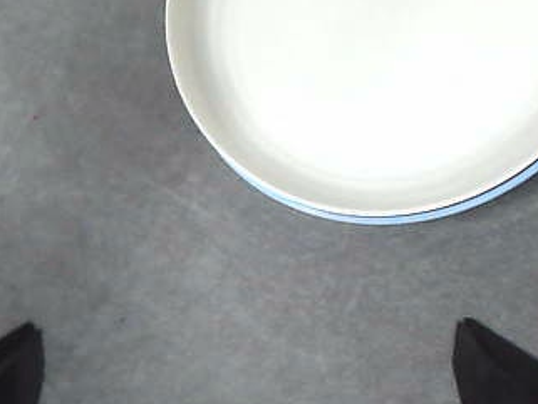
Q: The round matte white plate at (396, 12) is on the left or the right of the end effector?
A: right
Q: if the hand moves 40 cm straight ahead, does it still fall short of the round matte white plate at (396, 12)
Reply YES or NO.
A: NO
